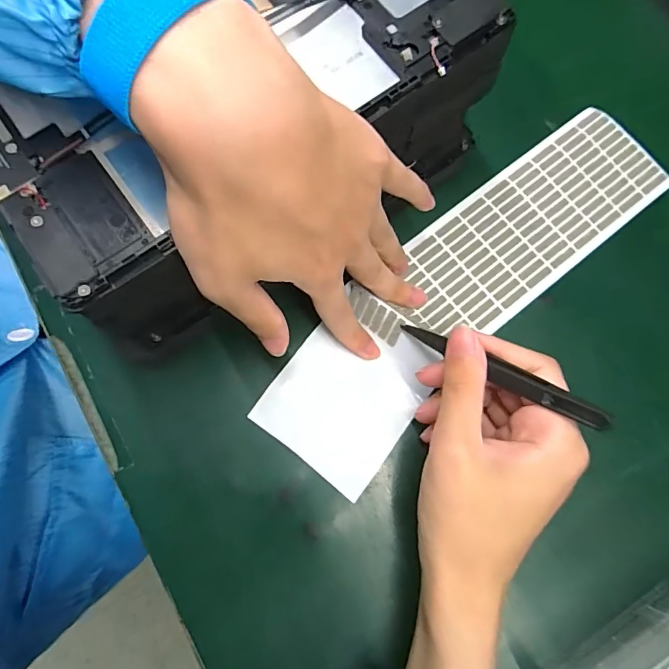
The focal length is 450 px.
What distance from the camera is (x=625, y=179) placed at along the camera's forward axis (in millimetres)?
310

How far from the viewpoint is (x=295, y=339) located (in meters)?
0.281

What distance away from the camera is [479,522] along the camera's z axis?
0.198m

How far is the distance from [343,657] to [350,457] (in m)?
0.104

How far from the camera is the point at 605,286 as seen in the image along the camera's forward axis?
0.290m

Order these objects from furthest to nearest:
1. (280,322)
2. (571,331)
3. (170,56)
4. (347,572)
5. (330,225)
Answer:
(571,331) → (347,572) → (280,322) → (330,225) → (170,56)

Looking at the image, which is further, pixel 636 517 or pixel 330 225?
pixel 636 517

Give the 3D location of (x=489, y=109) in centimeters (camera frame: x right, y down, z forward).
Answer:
(10.2, -14.8, 29.2)

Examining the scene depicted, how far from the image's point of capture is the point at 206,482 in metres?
0.256

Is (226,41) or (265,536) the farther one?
(265,536)

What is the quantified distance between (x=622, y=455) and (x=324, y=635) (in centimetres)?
20.0

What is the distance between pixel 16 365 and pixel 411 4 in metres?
0.360

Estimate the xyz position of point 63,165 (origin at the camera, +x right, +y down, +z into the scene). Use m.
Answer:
(-0.115, -0.071, 0.188)

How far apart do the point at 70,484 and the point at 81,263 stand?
0.296 meters

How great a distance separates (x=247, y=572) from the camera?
25.2cm

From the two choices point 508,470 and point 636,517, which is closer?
point 508,470

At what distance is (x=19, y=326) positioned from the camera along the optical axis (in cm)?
38.9

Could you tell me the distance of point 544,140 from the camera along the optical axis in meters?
0.316

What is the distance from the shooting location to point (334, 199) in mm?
179

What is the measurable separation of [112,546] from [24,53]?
1.436ft

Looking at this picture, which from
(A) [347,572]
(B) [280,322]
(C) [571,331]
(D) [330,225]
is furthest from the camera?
(C) [571,331]

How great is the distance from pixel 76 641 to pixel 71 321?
3.066ft

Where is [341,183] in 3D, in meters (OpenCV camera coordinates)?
(0.003, -0.060, 0.178)
